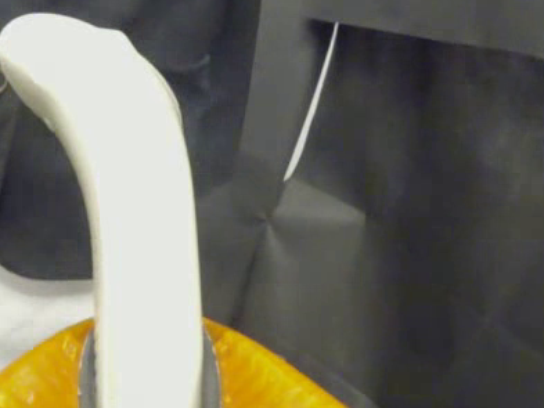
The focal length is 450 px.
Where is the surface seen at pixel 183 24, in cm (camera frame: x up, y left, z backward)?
(17.8, 7.1, -35.2)

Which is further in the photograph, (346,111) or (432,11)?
(346,111)

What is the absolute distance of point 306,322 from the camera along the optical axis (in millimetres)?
1035

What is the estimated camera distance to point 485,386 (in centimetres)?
63.4

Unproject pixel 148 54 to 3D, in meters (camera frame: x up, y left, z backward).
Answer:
(0.142, 0.099, -0.341)

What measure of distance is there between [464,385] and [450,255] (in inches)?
10.79

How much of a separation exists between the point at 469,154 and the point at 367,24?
0.314 metres

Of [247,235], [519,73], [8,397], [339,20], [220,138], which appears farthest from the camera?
[247,235]

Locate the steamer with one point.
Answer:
(125, 238)

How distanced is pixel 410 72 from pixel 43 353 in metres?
0.789

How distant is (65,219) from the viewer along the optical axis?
1.168ft

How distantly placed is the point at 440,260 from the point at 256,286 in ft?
1.721

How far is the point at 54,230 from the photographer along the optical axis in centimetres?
35.4

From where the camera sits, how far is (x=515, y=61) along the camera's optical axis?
0.558 metres

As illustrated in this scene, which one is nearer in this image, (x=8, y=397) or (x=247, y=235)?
(x=8, y=397)

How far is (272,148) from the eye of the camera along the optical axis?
3.289 feet

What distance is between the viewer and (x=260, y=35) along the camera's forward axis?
0.884 m

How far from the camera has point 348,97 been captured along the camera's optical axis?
932 mm
